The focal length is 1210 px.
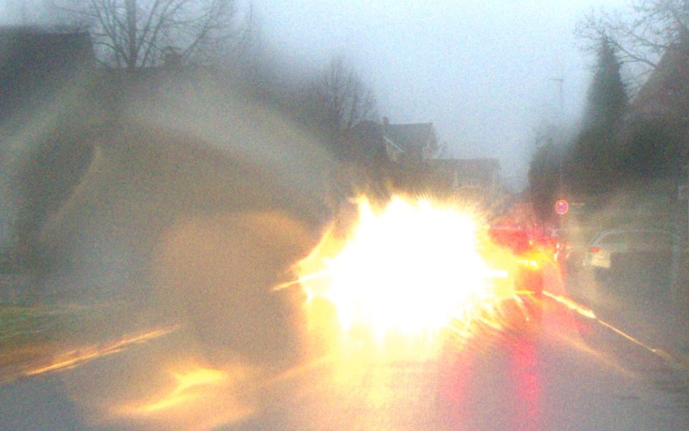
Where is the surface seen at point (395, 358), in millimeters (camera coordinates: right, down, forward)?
(625, 1664, 14861)

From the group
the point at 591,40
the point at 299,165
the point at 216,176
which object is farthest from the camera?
the point at 216,176

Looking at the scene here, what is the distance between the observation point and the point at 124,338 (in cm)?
1833

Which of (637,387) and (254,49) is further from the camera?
(254,49)

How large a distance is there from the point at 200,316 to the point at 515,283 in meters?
6.44

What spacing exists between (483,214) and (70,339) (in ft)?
22.6

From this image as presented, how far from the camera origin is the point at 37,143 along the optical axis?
45809mm

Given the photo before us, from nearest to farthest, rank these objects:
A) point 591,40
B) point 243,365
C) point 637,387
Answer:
point 637,387 < point 243,365 < point 591,40

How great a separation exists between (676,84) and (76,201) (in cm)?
2594

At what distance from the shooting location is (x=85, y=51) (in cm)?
3083

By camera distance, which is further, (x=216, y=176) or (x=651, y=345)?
(x=216, y=176)

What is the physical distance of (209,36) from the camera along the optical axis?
3082 cm

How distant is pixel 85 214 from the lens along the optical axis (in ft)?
145

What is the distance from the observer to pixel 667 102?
23507 millimetres

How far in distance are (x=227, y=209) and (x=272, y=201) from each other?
9.90ft

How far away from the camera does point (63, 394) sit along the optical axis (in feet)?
40.6

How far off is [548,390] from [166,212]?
59.5m

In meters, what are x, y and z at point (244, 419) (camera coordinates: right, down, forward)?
(-0.82, 1.61, 10.22)

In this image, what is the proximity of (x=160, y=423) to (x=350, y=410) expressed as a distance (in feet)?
5.07

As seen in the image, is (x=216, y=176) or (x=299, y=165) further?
(x=216, y=176)

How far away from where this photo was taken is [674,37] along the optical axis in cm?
2408

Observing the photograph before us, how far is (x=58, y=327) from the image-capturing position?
18130 mm

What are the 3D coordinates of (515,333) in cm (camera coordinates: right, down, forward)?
(279, 184, 1972)
